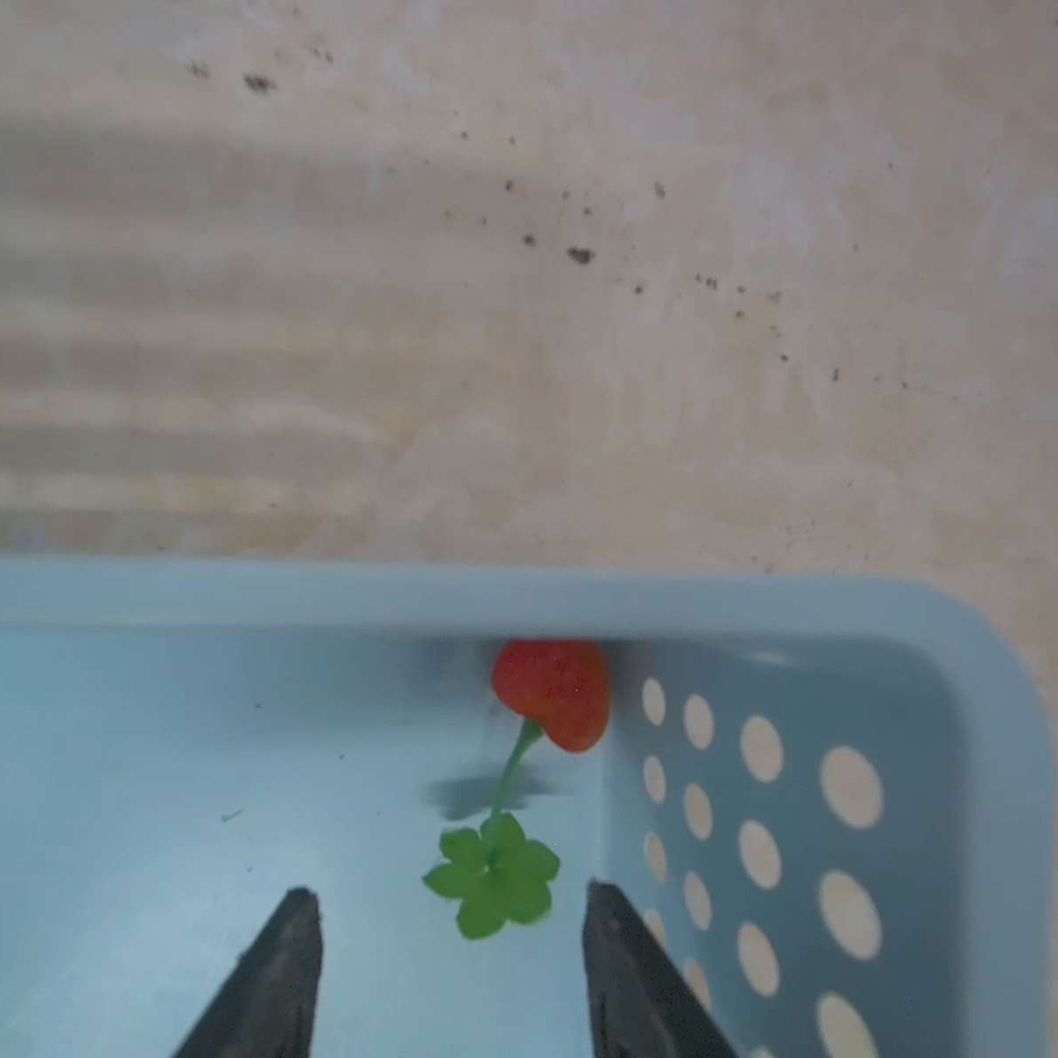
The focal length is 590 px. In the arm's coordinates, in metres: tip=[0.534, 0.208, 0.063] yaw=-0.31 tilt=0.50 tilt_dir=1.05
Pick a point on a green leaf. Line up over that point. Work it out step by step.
Green leaf: at (459, 843)
Spot straight below the gripper: (444, 808)
Gap right in the picture ≈ 0.003 m
Gap up in the picture ≈ -0.006 m
Picture right, in the arm's axes = (cos(yaw), sin(yaw)) = (cos(-0.31), sin(-0.31)) = (0.952, -0.305)
Picture up, in the arm's axes = (-sin(yaw), cos(yaw)) = (0.305, 0.952)
Move = gap right × picture right + gap up × picture up = 0.003 × (0.952, -0.305) + (-0.006) × (0.305, 0.952) = (0.001, -0.007) m
Target = tip + move = (0.534, 0.208) + (0.001, -0.007) = (0.535, 0.201) m
Distance to move = √(0.001² + (-0.007)²) = 0.007 m
Lined up to begin with (within 0.02 m)? 0.007 < 0.02, so yes
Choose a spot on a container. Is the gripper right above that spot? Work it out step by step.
Container: at (18, 773)
Spot straight below the gripper: (444, 808)
Gap right in the picture ≈ -0.086 m
Gap up in the picture ≈ 0.009 m
Picture right, in the arm's axes = (cos(yaw), sin(yaw)) = (cos(-0.31), sin(-0.31)) = (0.952, -0.305)
Picture up, in the arm's axes = (-sin(yaw), cos(yaw)) = (0.305, 0.952)
Move = gap right × picture right + gap up × picture up = -0.086 × (0.952, -0.305) + 0.009 × (0.305, 0.952) = (-0.079, 0.035) m
Target = tip + move = (0.534, 0.208) + (-0.079, 0.035) = (0.455, 0.243) m
Distance to move = √((-0.079)² + 0.035²) = 0.086 m
Lined up (within 0.02 m)? 0.086 ≥ 0.02, so no
